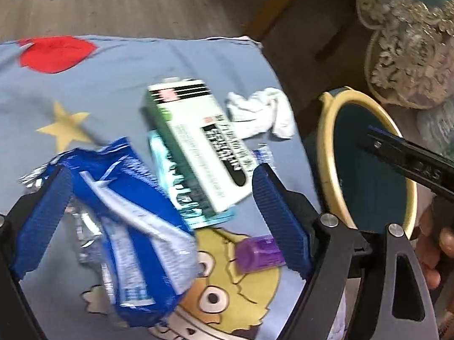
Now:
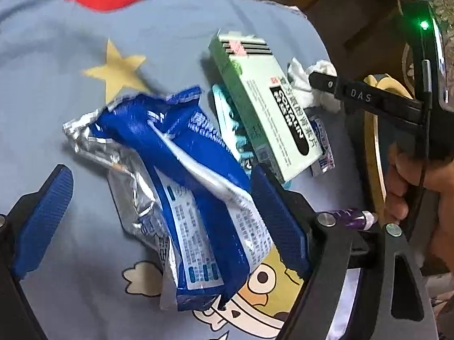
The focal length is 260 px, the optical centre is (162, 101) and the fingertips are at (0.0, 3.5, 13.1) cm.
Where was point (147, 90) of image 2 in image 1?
[91, 141]
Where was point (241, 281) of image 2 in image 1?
[169, 301]
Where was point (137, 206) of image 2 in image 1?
[82, 240]
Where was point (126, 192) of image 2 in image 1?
[75, 228]
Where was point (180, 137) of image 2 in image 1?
[117, 181]
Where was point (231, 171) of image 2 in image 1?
[160, 208]
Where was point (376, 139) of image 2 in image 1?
[331, 157]
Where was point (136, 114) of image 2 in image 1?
[75, 165]
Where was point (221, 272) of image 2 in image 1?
[151, 293]
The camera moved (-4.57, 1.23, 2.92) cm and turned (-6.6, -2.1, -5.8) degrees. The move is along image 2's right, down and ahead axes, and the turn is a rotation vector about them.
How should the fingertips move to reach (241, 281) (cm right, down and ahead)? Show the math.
Match in image 1: (169, 301)
Lens distortion: too large to triangulate
Estimated depth: about 11.3 cm
Right of the camera: about 4.3 cm
Down from the camera: about 9.9 cm
Offset = (right, down, depth) - fingertips = (4.3, 9.9, 11.3) - (0.0, 3.5, 13.1) = (4.3, 6.4, -1.8) cm
Between the fingers? no
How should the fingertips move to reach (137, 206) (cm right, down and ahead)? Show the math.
Match in image 1: (82, 240)
Lens distortion: too large to triangulate
Estimated depth: about 14.3 cm
Right of the camera: about -1.5 cm
Down from the camera: about 6.1 cm
Offset = (right, down, depth) - fingertips = (-1.5, 6.1, 14.3) - (0.0, 3.5, 13.1) = (-1.5, 2.6, 1.2) cm
Between the fingers? no
